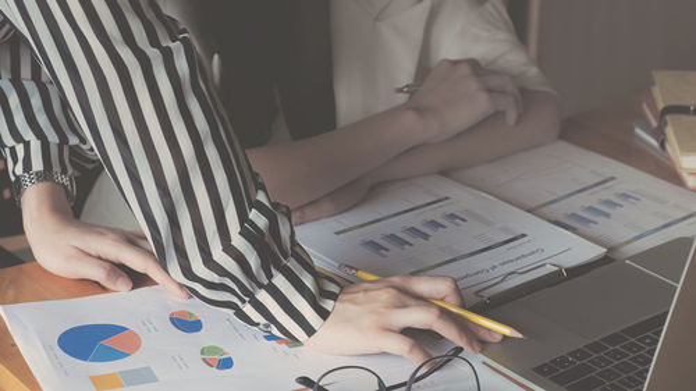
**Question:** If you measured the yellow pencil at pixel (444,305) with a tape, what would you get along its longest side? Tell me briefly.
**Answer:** Approximately 0.17m.

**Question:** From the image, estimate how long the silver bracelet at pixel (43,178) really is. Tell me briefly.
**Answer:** Roughly 0.06m.

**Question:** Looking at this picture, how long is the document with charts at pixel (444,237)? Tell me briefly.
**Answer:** 0.31m end to end.

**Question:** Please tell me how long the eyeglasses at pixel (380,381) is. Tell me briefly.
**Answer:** That's around 0.15m.

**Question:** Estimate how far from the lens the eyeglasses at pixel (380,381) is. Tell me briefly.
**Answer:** That's 1.15m.

